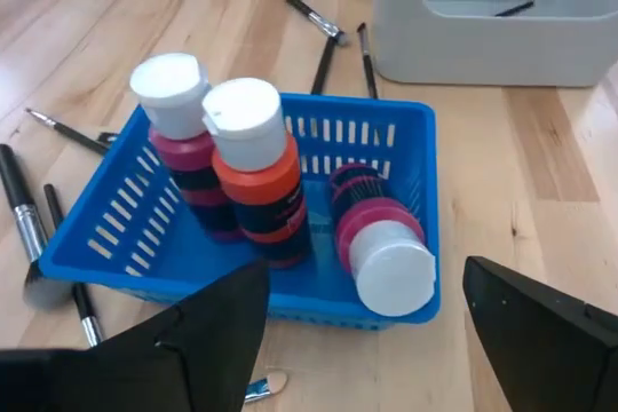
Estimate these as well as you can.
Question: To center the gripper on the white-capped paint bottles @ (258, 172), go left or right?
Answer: That's left.

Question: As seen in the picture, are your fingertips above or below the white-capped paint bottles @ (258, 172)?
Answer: The fingertips appear below the white-capped paint bottles @ (258, 172) in the picture.

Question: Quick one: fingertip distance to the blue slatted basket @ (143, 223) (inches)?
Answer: The fingertips are 5.3 in from the blue slatted basket @ (143, 223).

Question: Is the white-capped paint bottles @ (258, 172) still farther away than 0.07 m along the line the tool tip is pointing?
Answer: no

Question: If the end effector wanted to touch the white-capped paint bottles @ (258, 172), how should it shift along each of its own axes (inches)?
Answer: Using the gripper's own axes, the move from the fingertips to the white-capped paint bottles @ (258, 172) is 1.6 in to the left, 0.8 in up and 1.5 in forward.

